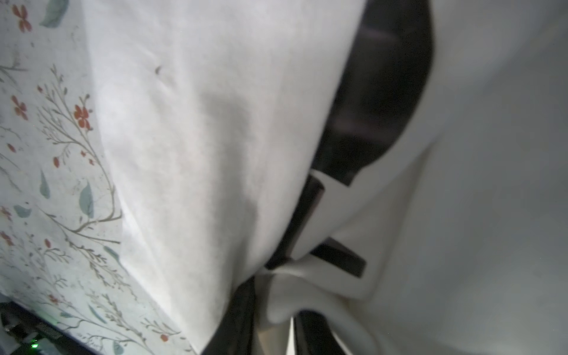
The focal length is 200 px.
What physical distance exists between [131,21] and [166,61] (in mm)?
22

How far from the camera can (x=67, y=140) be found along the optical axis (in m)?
0.120

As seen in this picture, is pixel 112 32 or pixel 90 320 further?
pixel 90 320

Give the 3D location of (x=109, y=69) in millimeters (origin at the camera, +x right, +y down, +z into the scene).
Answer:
(-75, -44, 91)

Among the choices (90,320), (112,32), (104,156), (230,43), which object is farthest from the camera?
(90,320)

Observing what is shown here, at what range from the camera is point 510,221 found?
0.203 ft

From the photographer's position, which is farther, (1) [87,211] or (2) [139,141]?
(1) [87,211]

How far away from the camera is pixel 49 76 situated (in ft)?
0.350

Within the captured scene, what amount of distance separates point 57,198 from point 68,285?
110 millimetres

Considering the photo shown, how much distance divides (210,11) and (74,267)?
23.2 cm

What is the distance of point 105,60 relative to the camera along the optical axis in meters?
0.090

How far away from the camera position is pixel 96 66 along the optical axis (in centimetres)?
9.3

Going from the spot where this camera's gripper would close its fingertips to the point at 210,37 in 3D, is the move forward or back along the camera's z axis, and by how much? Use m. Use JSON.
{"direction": "back", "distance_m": 0.028}

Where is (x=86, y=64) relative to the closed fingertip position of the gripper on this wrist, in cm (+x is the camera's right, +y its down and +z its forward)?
(-8.8, -9.9, 0.1)

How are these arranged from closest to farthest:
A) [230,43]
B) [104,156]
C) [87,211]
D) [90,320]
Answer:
1. [230,43]
2. [104,156]
3. [87,211]
4. [90,320]

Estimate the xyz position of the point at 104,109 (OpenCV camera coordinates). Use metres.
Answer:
(-0.086, -0.030, 0.100)

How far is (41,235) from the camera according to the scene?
0.178 metres

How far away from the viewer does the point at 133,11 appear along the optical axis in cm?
7.8

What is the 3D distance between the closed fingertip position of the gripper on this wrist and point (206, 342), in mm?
53

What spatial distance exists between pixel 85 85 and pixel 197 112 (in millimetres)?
74

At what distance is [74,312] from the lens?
0.217m

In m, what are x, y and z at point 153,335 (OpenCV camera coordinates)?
(-0.102, 0.130, 0.170)

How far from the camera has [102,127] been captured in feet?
0.346

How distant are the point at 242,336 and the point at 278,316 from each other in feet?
0.060

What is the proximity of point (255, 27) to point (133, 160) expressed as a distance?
0.285 ft

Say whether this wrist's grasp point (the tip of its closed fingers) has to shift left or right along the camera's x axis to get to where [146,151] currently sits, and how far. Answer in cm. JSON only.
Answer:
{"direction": "left", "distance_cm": 6.1}
